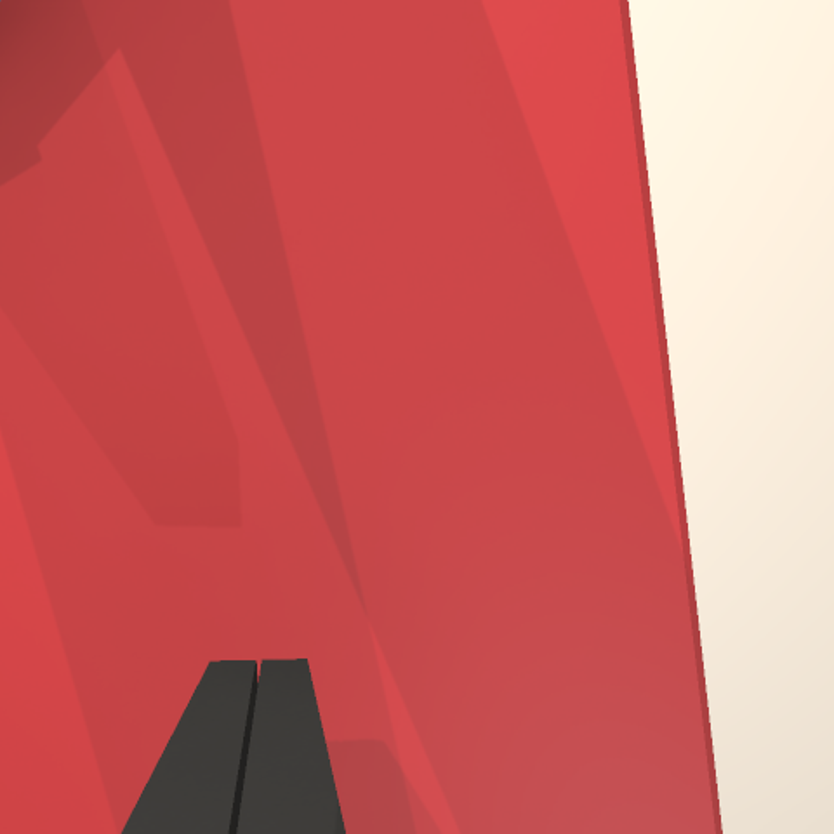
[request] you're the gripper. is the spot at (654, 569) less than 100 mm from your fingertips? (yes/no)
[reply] yes
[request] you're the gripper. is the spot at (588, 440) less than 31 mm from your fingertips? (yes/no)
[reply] no
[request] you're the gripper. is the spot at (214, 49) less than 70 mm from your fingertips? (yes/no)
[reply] no
